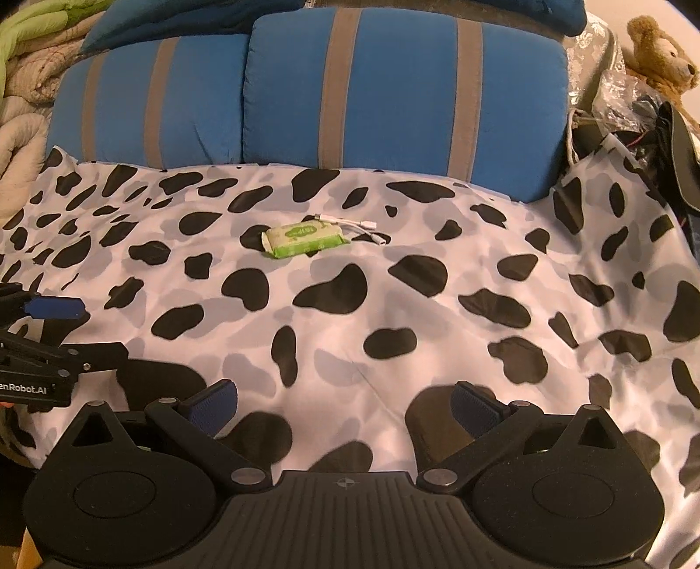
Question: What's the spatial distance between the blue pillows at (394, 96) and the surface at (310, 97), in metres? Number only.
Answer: 0.142

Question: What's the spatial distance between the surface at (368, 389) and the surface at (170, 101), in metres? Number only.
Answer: 0.647

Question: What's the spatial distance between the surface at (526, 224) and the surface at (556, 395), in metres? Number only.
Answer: 0.319

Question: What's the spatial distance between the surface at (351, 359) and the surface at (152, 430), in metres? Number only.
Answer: 0.233

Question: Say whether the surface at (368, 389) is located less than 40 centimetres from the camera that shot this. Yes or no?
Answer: yes

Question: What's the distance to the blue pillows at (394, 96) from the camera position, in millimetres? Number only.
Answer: 451

